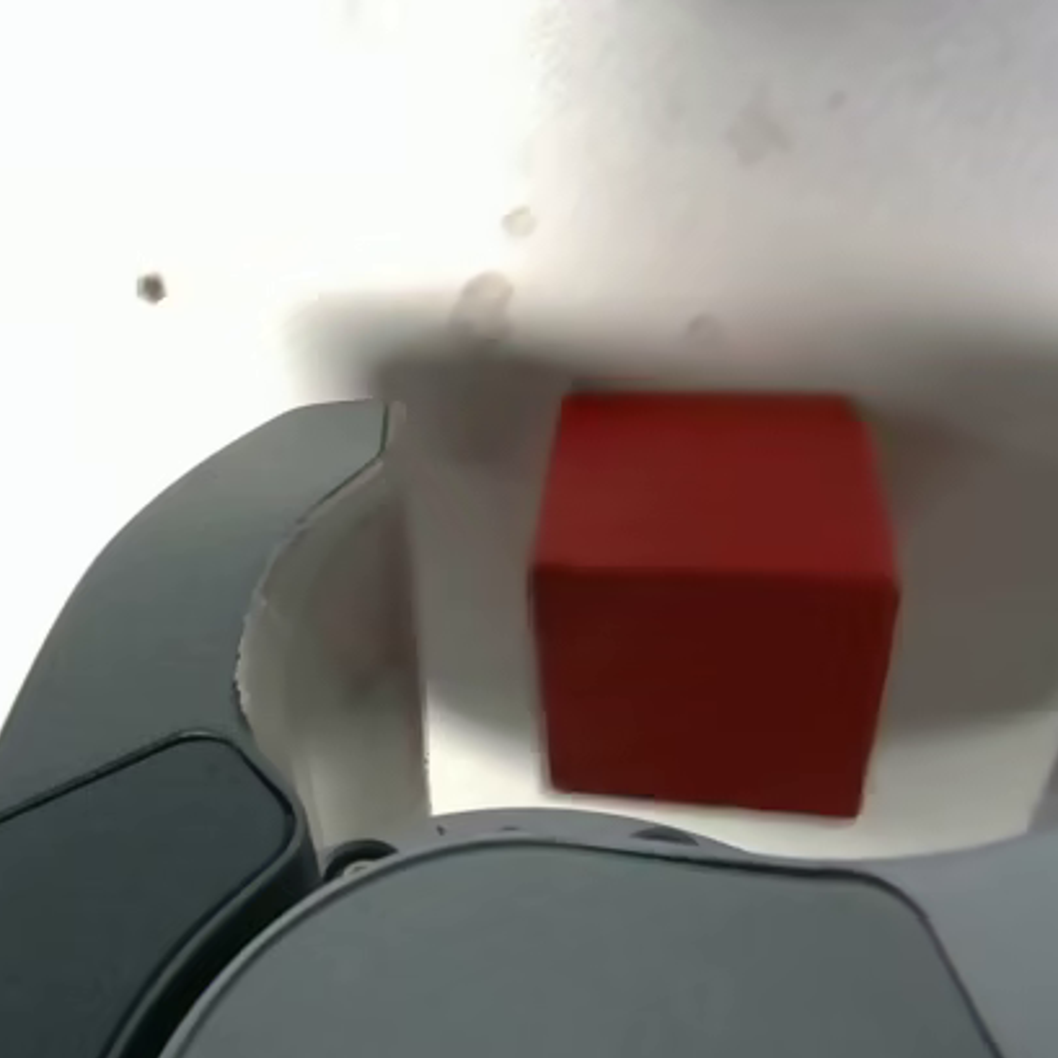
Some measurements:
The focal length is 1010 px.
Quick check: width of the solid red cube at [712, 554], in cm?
I'd estimate 3.8 centimeters.
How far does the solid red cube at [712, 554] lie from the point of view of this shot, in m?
Its depth is about 0.108 meters.
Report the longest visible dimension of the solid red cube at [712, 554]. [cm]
It measures roughly 5.3 centimeters.
